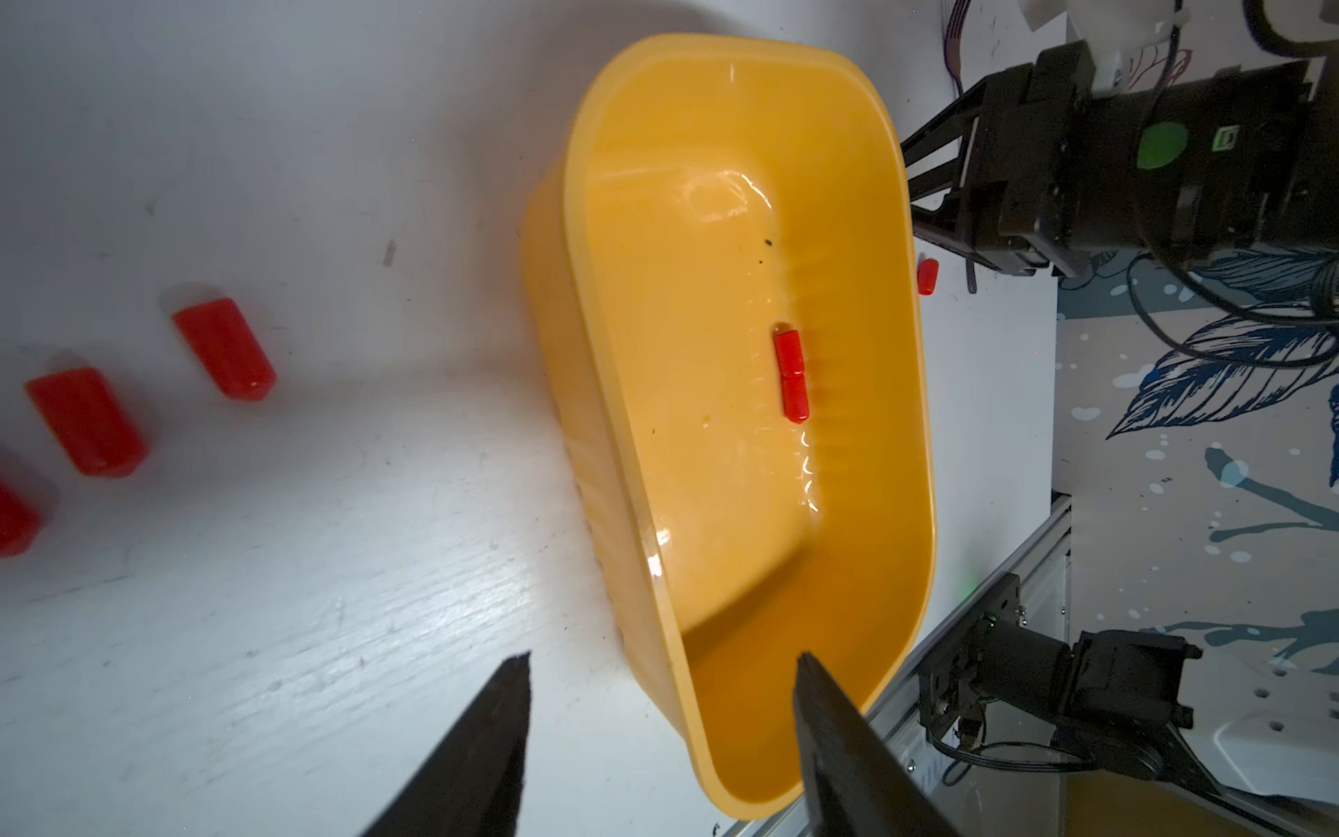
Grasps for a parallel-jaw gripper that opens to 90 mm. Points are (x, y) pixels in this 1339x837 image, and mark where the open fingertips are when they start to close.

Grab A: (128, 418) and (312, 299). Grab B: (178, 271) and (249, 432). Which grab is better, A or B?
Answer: B

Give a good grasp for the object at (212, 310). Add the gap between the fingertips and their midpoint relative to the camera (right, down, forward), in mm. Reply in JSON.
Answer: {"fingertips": [[169, 281], [282, 416]], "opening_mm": 38, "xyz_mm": [-112, -14, 121]}

